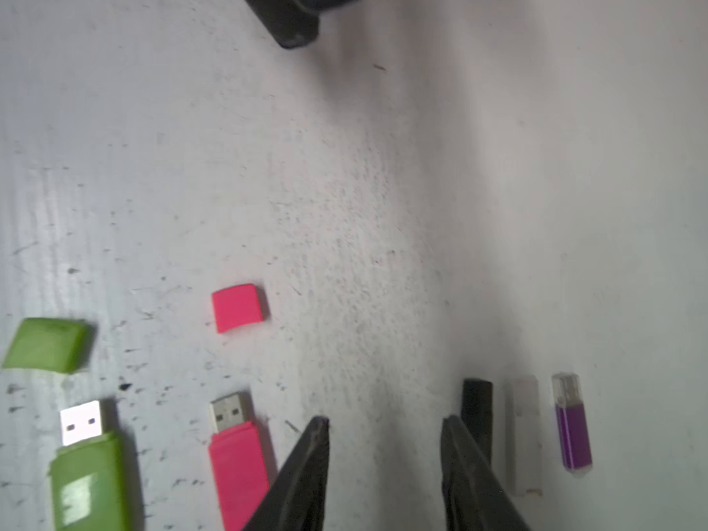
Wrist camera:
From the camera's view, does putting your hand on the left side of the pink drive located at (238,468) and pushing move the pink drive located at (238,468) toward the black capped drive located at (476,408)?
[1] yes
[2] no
[1] yes
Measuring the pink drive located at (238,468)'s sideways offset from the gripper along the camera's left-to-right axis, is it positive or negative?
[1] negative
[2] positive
[1] negative
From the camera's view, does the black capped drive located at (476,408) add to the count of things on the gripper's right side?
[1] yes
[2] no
[1] yes
